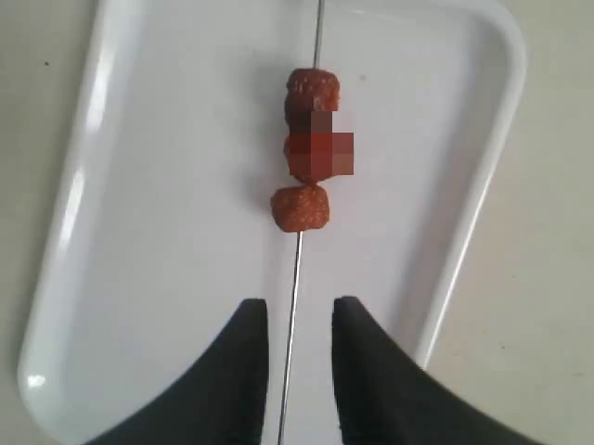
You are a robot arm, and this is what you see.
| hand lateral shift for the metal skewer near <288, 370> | left 4 millimetres |
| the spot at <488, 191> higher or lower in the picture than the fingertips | higher |
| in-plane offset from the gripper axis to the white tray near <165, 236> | left 66 millimetres, then down 22 millimetres |
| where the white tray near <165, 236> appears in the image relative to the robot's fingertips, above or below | above |
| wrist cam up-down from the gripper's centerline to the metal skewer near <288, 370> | down 78 millimetres |
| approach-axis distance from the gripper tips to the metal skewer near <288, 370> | 79 millimetres |
